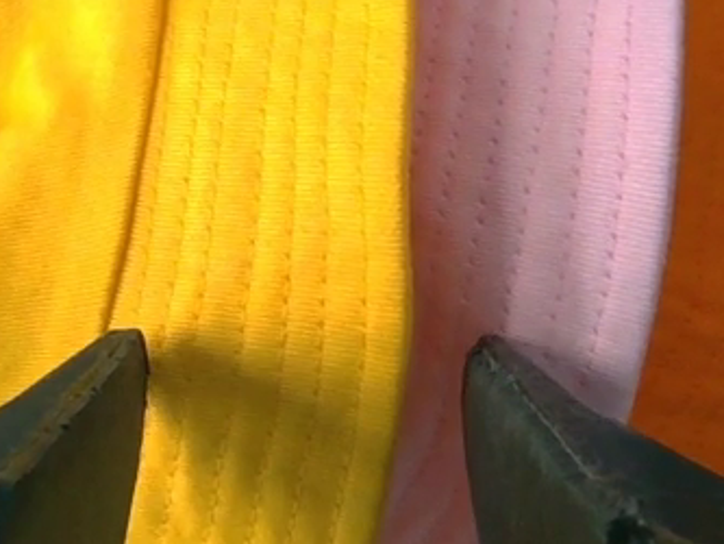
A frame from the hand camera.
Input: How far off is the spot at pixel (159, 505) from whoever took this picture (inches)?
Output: Approximately 5.9 in
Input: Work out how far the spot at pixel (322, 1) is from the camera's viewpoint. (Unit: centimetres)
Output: Approximately 15.0 cm
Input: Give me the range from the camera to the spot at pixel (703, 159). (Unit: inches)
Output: Approximately 6.5 in
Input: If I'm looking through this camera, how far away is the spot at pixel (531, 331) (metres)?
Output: Approximately 0.144 m
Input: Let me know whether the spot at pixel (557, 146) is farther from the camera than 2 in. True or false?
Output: True
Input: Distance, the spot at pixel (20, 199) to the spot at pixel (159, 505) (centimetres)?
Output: Approximately 5.6 cm
